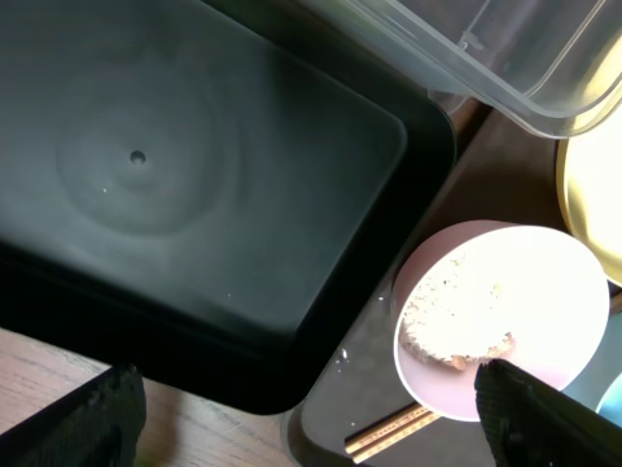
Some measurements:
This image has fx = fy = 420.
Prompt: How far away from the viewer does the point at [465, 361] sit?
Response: 26.7 cm.

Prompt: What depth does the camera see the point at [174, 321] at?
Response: 25.1 cm.

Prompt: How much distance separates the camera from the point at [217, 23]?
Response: 20.2 cm.

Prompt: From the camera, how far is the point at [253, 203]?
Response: 23.4 cm.

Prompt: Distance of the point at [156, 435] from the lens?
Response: 28.2 cm.

